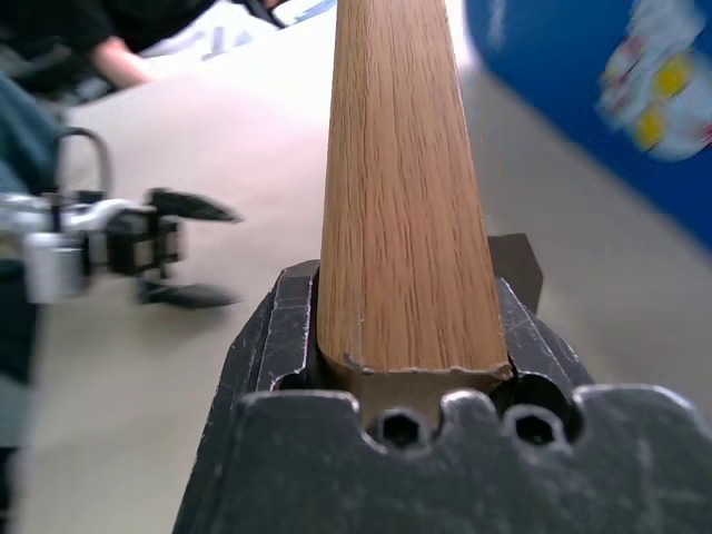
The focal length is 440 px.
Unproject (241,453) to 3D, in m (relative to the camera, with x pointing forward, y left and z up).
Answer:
(0.054, 0.013, -0.023)

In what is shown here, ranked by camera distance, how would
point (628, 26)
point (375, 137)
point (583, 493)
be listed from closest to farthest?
point (583, 493), point (375, 137), point (628, 26)

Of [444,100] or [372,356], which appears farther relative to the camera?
[444,100]

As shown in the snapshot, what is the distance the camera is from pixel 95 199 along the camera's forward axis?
32.8 centimetres

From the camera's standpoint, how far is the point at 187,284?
0.357 meters

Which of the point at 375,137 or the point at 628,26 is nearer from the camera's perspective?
the point at 375,137

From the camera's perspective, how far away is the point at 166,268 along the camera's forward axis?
1.103 feet

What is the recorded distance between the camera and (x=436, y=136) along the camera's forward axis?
0.273ft

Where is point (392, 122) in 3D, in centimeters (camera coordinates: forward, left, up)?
(8.3, -0.8, 2.7)

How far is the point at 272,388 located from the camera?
0.061m

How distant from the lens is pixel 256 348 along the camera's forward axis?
0.066 metres

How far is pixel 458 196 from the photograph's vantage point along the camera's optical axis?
0.076 meters

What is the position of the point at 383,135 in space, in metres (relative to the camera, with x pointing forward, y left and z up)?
(0.081, -0.006, 0.024)

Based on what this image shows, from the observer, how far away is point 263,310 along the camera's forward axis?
0.076m

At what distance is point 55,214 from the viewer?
28.8 cm

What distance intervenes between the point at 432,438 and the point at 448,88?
69 millimetres

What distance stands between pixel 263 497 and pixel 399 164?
56 millimetres

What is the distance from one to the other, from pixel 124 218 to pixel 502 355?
1.002 ft

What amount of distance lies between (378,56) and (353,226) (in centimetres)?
4.5

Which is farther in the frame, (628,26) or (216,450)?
(628,26)

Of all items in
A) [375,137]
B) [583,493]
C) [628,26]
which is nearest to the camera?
[583,493]

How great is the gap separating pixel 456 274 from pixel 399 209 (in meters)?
0.014

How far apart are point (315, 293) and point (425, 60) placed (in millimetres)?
56
